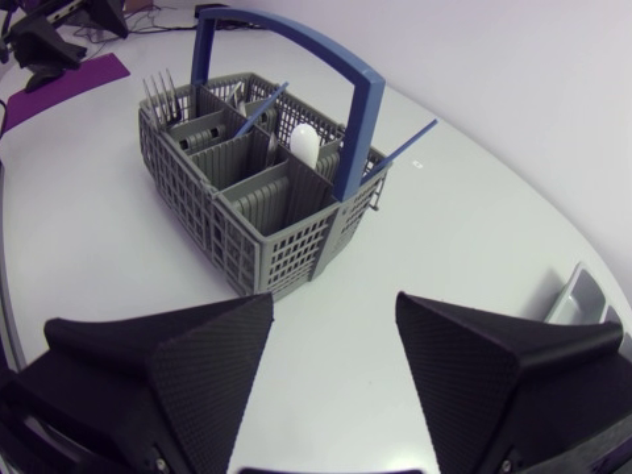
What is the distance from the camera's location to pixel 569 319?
33.1cm

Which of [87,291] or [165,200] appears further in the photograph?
[165,200]

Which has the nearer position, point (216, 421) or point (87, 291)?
point (216, 421)

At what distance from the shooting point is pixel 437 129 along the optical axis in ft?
1.99

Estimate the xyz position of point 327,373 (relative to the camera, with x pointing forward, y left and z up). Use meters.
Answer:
(0.247, -0.008, -0.121)

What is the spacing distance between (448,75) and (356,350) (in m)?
0.66

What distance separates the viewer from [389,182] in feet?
1.43

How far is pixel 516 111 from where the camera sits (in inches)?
20.66

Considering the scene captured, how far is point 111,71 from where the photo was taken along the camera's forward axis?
0.51 m

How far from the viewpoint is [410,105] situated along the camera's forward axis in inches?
25.65

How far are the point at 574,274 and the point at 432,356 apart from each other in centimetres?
42.1

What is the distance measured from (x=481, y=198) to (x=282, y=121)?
1.216 ft

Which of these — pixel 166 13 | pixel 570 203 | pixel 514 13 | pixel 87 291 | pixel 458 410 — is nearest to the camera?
pixel 458 410

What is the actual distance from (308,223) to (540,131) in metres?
0.64

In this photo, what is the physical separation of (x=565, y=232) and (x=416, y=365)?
2.105ft

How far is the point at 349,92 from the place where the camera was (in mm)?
622

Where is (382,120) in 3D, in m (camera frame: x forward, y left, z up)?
(0.565, -0.133, 0.237)

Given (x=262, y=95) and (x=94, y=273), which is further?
(x=262, y=95)

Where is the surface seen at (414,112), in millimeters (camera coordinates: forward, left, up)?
(635, -228, 293)

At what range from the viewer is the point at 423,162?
1.632ft

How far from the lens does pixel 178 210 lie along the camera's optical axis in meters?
0.27

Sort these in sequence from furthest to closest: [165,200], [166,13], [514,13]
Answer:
[166,13], [514,13], [165,200]

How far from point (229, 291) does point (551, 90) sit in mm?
712
